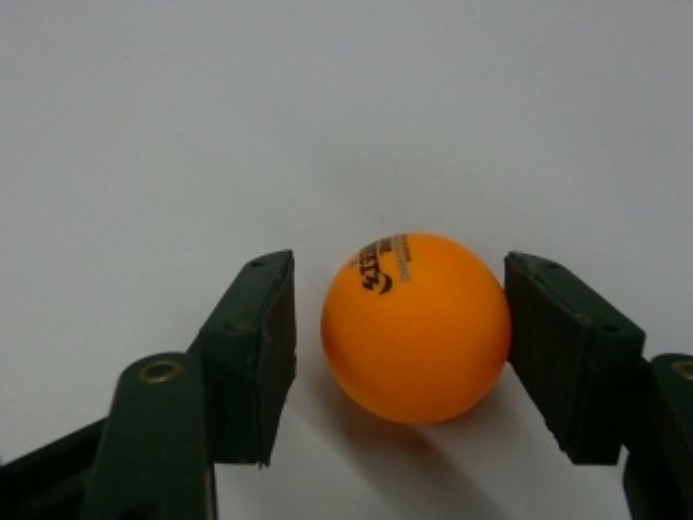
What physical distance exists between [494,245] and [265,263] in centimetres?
7.0

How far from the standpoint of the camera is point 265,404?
0.071m

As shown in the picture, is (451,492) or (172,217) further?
(172,217)

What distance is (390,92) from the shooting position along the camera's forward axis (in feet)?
0.525

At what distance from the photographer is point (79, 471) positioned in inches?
2.55

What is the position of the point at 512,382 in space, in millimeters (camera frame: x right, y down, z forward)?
(41, 31, 116)

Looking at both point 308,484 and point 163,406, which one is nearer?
point 163,406

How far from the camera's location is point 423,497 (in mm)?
106

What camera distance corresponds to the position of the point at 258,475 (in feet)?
0.356

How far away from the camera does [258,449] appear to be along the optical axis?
0.071 m

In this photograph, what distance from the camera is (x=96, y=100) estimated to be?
161mm

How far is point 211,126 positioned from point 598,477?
147 millimetres

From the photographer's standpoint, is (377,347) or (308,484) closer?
(377,347)

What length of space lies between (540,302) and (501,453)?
0.158 ft

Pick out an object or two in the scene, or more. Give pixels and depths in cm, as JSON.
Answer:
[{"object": "orange ball", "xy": [414, 328], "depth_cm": 7.5}]

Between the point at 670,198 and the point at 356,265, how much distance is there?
114 millimetres

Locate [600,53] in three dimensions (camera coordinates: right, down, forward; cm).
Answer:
(9.2, -7.5, 16.7)

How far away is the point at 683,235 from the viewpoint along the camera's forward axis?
13.3cm
